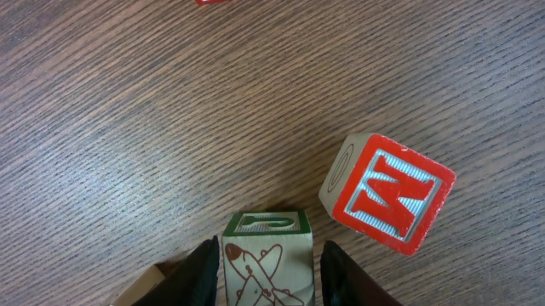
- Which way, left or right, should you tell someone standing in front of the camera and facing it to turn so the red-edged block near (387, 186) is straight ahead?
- left
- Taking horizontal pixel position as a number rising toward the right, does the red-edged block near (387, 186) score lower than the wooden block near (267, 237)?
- no
